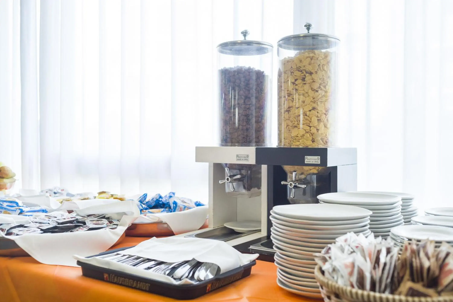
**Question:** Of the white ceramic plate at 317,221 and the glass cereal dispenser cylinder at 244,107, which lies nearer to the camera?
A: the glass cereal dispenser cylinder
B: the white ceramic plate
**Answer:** B

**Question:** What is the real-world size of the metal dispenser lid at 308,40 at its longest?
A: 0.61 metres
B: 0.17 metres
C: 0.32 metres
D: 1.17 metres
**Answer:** B

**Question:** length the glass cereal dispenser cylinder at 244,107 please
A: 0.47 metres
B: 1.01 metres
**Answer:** A

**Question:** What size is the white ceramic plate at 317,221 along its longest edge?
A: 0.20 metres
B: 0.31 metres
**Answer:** A

